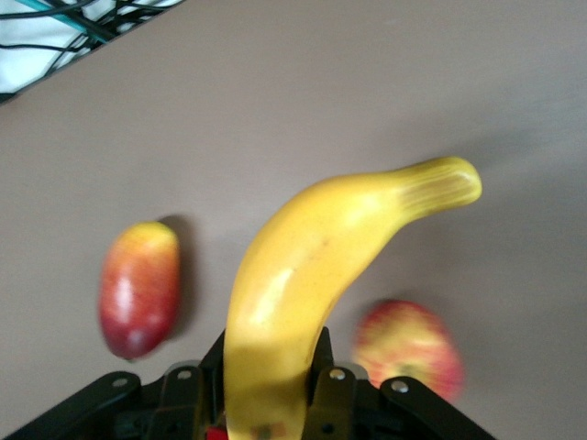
* **range offset the small red-and-yellow apple at pixel 407,347 behind the spot at pixel 436,414:** 130mm.
* **range offset the oblong red-yellow mango at pixel 140,290 behind the curved yellow banana at pixel 313,257:** 160mm.
* **range offset the spot at pixel 130,120 behind the spot at pixel 405,412:** 221mm.
* **range offset the spot at pixel 273,126 behind the spot at pixel 295,314:** 174mm.
* **range offset the spot at pixel 84,354 behind the spot at pixel 178,52:** 54mm.
* **measured distance the curved yellow banana at pixel 313,257 to the oblong red-yellow mango at pixel 140,290:** 209mm.
* **3D dist the spot at pixel 295,314 to the small red-and-yellow apple at pixel 407,347:** 140mm.
* **straight-line distance the spot at pixel 405,412 to the spot at pixel 273,126:** 239mm.
